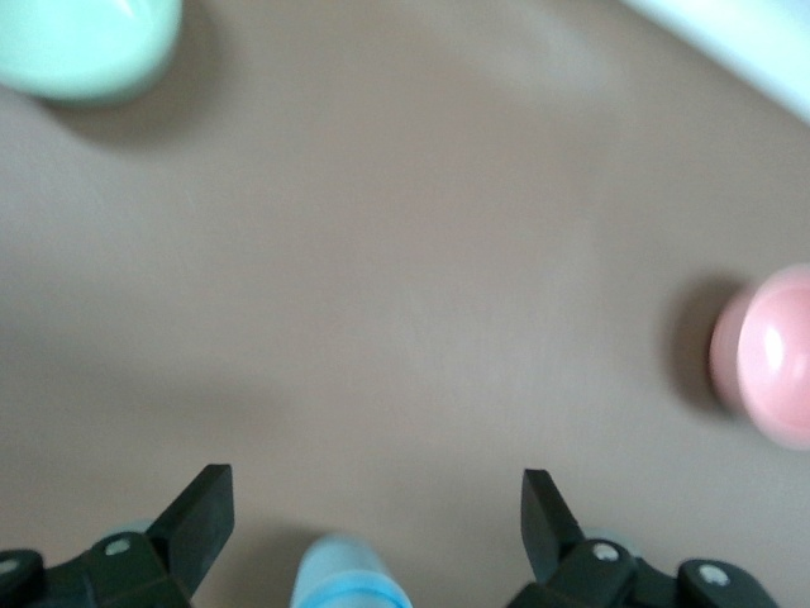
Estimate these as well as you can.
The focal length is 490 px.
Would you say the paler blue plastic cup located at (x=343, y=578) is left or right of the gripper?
left
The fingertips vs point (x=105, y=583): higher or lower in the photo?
higher
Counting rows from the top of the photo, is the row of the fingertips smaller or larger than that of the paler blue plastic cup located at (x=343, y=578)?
smaller
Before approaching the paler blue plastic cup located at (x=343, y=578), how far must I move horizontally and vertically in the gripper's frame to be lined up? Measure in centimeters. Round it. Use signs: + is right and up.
(-3, -10)
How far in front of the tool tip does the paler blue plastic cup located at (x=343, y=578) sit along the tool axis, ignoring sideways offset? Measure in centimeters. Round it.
10
